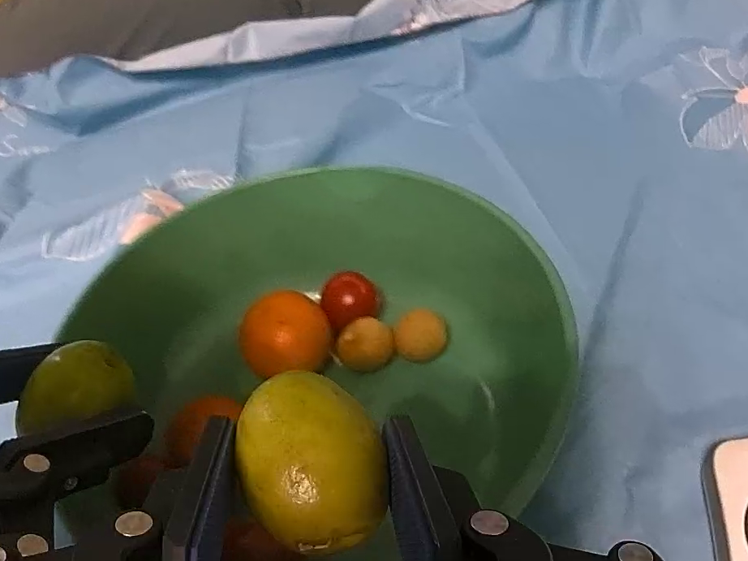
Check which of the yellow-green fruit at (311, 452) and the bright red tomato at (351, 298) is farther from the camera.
That's the bright red tomato.
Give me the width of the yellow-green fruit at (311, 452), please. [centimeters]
Looks like 3.2 cm.
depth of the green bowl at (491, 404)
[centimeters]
Around 20.5 cm.
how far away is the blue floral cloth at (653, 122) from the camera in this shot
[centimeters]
Approximately 36.6 cm.
